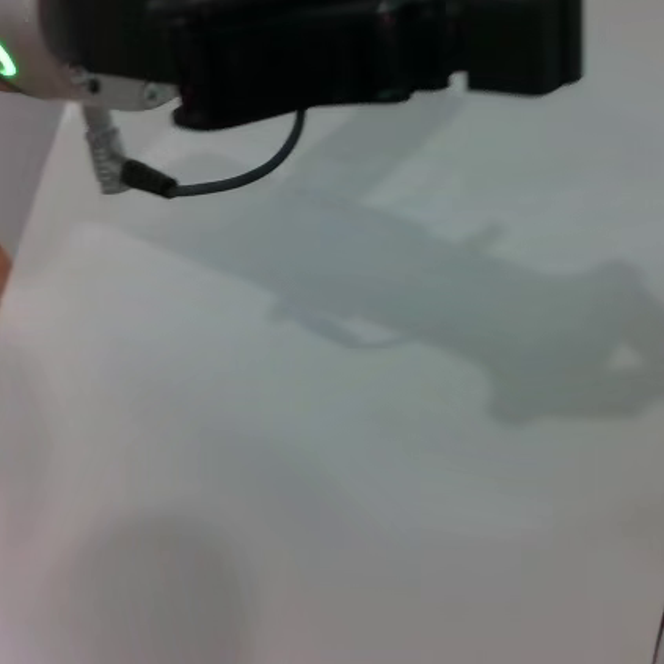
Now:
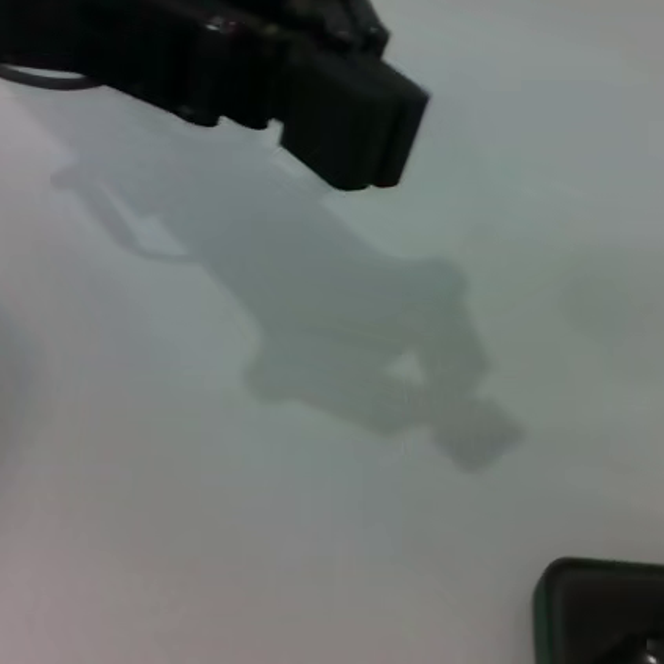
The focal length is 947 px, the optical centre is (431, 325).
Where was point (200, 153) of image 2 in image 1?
[343, 319]
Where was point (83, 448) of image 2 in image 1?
[313, 628]
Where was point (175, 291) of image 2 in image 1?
[354, 458]
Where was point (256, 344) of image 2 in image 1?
[437, 492]
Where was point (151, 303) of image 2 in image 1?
[336, 475]
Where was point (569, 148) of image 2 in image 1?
out of view
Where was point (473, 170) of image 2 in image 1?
[593, 267]
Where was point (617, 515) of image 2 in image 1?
out of view
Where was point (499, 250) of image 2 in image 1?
[639, 341]
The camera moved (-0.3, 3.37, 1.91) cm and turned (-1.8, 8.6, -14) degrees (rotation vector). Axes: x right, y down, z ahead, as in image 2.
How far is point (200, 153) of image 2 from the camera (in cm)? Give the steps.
In image 1: (343, 319)
Lens distortion: small
Corrected for the turn = (343, 319) rotated by (1.8, -8.6, 14) degrees = (206, 250)
Disparity in y = 250 - 153 = 97 px
Pixels from centre = 250 - 325 = -75 px
Depth = (focal length · move down - pixels from centre · move ahead) / disparity = (947 · 3.37 - (-75) · 1.91) / 97 = (3191.39 - (-143.25)) / 97 = 3334.64 / 97 = 34.4 cm
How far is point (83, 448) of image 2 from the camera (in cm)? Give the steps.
In image 1: (313, 628)
Lens distortion: small
Corrected for the turn = (313, 628) rotated by (1.8, -8.6, 14) degrees = (99, 550)
Disparity in y = 550 - 448 = 102 px
Pixels from centre = 550 - 325 = 225 px
Depth = (focal length · move down - pixels from centre · move ahead) / disparity = (947 · 3.37 - 225 · 1.91) / 102 = (3191.39 - 429.75) / 102 = 2761.64 / 102 = 27.1 cm
